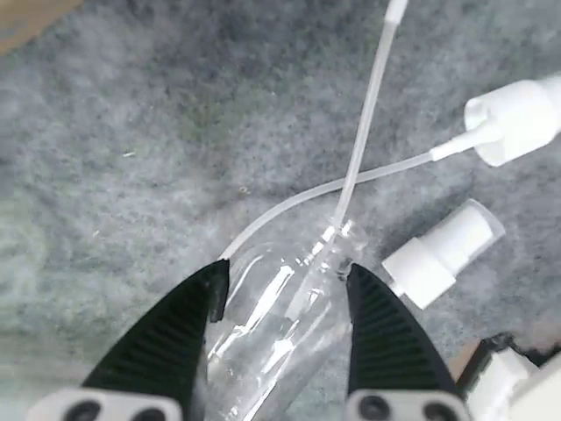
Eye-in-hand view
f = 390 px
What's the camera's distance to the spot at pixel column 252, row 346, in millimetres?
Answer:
175 mm
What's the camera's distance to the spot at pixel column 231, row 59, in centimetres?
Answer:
12.4 cm
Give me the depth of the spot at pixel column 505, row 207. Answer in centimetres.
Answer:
16.3 cm
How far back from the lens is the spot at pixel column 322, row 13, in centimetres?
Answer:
12.2 cm
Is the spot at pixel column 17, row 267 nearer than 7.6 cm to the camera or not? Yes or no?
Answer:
no
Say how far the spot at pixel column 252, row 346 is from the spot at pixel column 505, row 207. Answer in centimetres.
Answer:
12.3 cm
